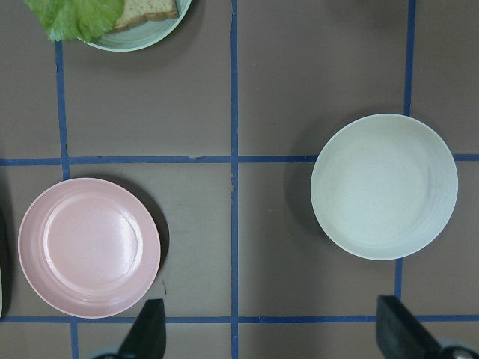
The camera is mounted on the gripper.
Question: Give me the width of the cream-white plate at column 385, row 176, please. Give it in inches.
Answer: 7.9 inches

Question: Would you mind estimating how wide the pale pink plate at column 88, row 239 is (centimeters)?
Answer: 20.0 centimeters

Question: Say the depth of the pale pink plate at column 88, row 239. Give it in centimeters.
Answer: 51.0 centimeters

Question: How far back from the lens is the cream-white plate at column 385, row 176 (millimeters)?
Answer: 494 millimeters

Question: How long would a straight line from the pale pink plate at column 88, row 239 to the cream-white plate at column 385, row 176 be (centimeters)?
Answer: 43.9 centimeters

